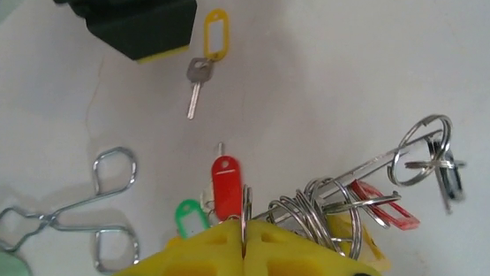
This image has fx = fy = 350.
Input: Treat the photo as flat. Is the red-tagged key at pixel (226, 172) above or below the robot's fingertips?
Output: above
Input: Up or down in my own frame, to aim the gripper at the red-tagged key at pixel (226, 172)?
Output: down
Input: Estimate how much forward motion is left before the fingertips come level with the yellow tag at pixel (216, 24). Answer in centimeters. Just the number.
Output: 23.0
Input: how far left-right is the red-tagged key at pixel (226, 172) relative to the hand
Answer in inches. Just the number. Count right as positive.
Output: -0.5
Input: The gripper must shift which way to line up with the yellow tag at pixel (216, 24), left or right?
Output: left
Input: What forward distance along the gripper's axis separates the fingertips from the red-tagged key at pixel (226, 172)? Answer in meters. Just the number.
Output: 0.144
